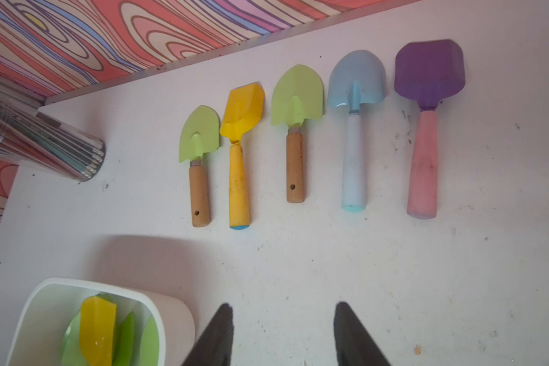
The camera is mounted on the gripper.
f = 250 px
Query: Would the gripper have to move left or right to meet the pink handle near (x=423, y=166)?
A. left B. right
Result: B
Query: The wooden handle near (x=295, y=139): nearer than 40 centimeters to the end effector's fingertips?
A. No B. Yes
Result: B
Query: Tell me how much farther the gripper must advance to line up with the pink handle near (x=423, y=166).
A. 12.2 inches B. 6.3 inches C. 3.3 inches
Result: B
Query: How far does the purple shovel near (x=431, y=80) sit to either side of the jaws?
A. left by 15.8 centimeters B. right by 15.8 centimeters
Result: B
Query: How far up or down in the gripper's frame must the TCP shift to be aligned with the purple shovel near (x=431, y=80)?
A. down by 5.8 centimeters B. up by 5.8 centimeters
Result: B
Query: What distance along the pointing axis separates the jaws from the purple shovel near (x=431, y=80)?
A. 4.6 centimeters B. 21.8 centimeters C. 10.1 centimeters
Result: B
